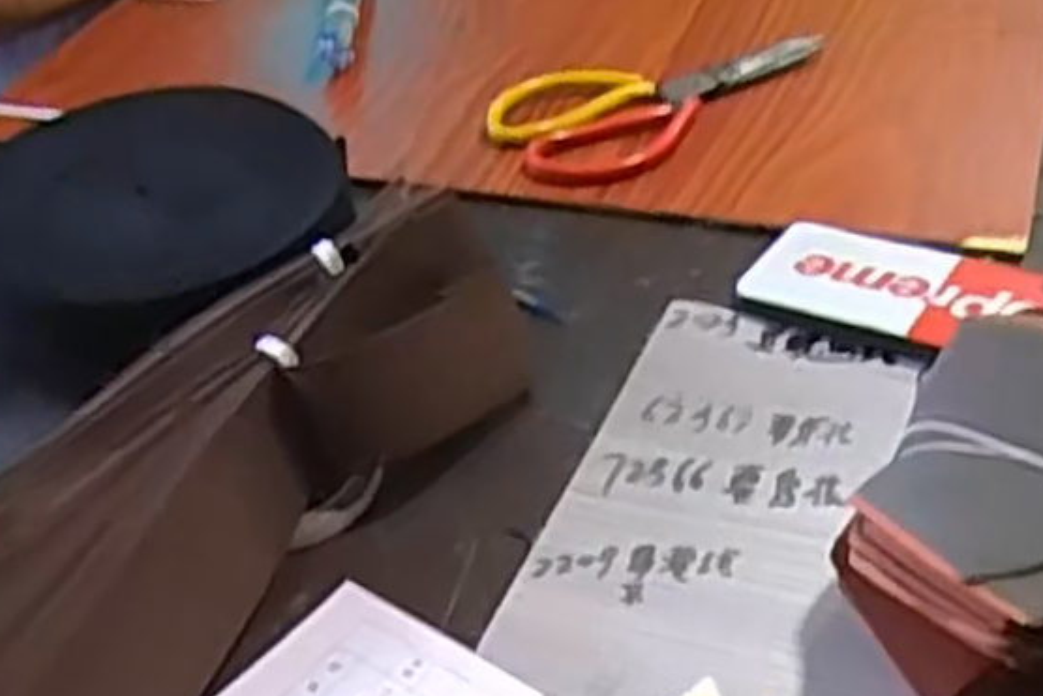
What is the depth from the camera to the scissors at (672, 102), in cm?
78.0
